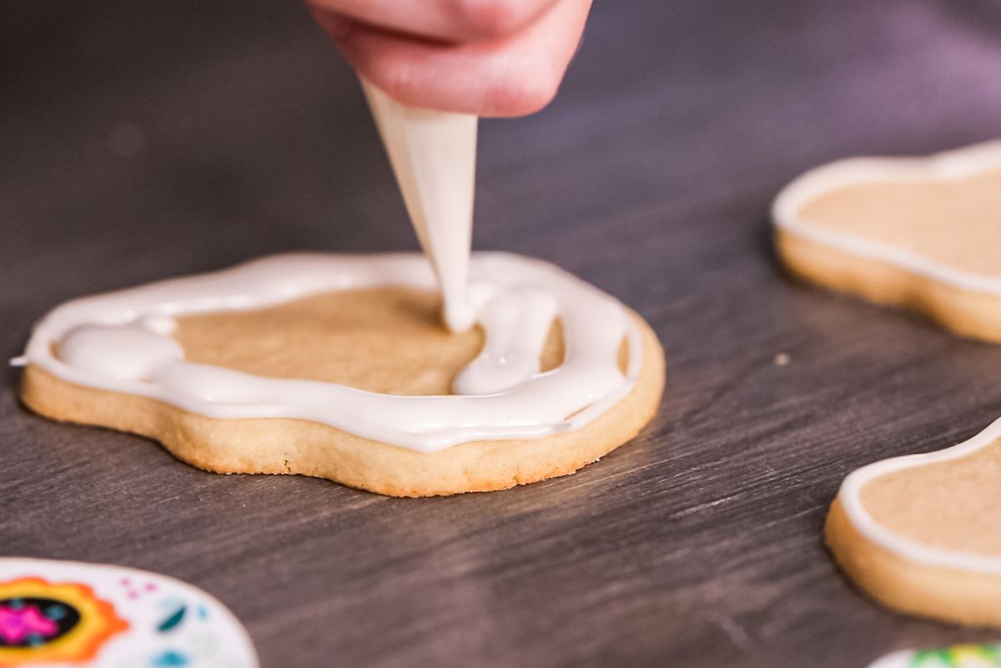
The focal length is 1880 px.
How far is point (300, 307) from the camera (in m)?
0.302
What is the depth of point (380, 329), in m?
0.292
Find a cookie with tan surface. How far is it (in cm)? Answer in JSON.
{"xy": [356, 373], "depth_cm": 27.9}
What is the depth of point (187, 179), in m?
0.367
